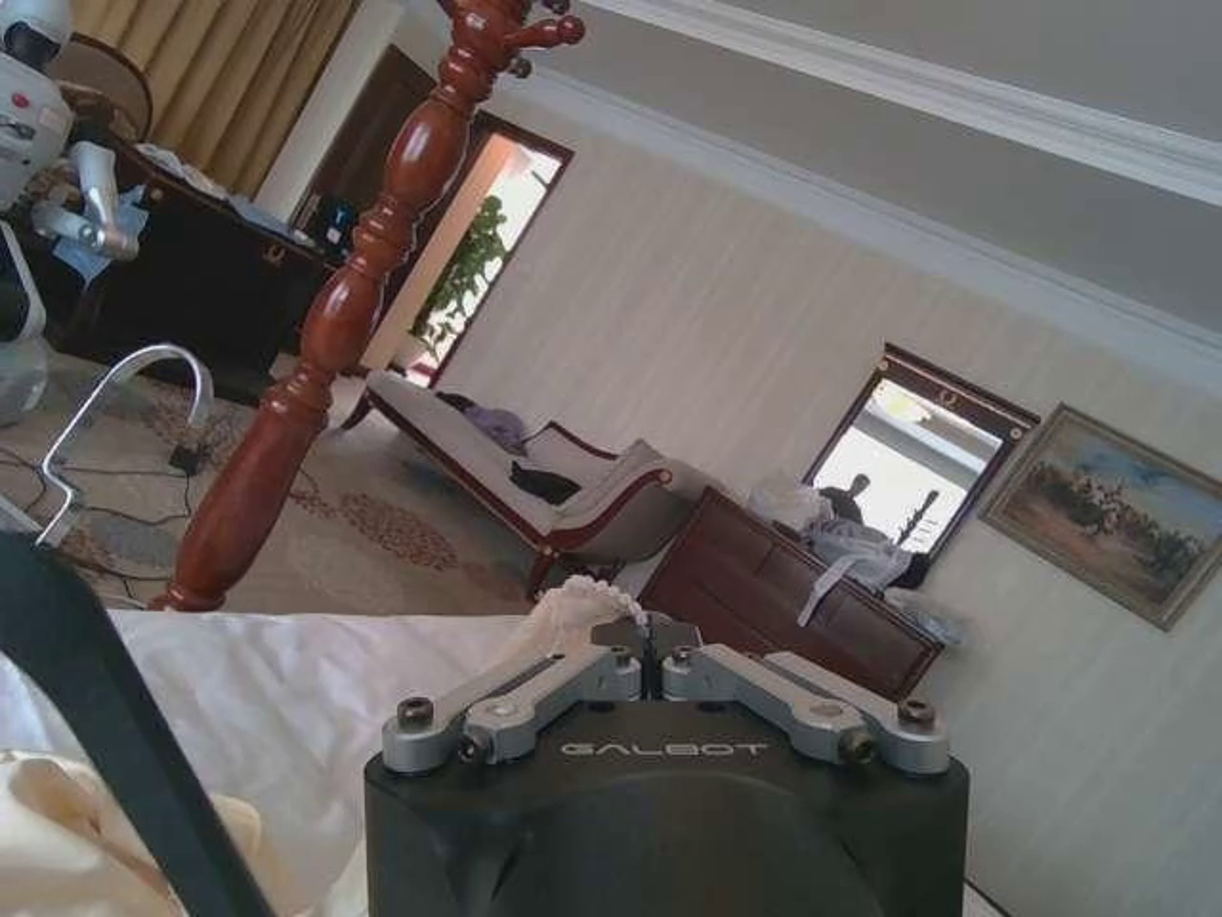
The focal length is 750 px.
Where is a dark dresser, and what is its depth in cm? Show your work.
Position in the image: (736, 577)
Opposite edges: (676, 545), (909, 691)
Size in the image = sqrt((909 - 676)^2 + (691 - 545)^2) = 275 px
Real size ≈ 113.0 cm
Depth = focal length * real size / size in the image = 750 * 113.0 / 275 = 308.2 cm
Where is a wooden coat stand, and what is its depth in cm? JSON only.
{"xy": [239, 511], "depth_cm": 99.0}
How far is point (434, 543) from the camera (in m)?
3.390
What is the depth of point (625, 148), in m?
4.584
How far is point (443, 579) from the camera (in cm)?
308.0
